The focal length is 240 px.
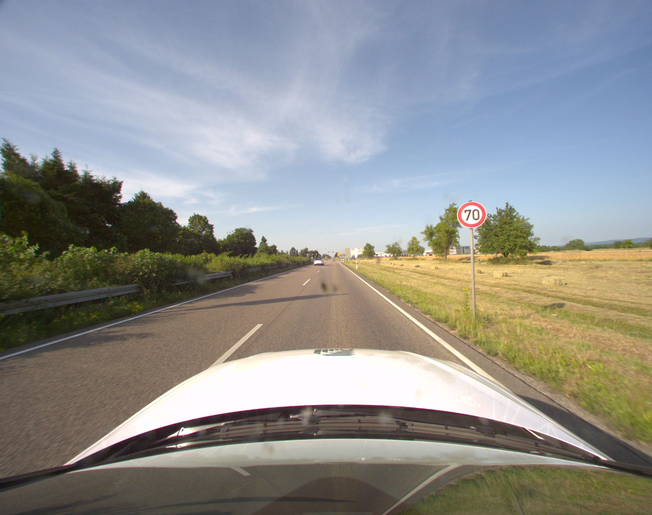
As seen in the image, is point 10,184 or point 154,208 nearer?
point 10,184

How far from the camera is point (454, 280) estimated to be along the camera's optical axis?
60.0 ft

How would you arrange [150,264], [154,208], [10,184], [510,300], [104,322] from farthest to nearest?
[154,208] > [10,184] > [510,300] > [150,264] > [104,322]

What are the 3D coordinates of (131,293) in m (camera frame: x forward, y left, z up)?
(7.99, 6.50, -1.21)

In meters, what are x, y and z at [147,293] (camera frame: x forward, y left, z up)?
(8.47, 6.35, -1.28)

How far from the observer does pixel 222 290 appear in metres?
12.0

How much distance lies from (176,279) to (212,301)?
6.78 ft

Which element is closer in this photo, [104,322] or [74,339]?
[74,339]

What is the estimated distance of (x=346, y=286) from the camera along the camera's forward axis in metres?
12.7

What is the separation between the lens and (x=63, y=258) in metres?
8.13

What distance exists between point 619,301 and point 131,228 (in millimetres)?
42256

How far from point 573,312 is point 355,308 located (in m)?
6.88

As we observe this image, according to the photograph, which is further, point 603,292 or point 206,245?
point 206,245

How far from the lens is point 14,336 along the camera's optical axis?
15.1 feet

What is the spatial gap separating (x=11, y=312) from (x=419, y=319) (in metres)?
8.66

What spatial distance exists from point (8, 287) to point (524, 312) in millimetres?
12786

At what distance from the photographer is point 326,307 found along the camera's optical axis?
24.4ft

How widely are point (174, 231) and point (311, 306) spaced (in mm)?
35579

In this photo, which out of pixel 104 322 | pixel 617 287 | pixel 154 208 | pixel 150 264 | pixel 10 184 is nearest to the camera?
pixel 104 322

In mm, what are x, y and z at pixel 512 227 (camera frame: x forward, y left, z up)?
(28790, -21466, 3297)

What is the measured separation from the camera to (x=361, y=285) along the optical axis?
13.3 m

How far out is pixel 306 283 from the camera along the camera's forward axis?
48.6ft

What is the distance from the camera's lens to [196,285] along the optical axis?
37.3ft
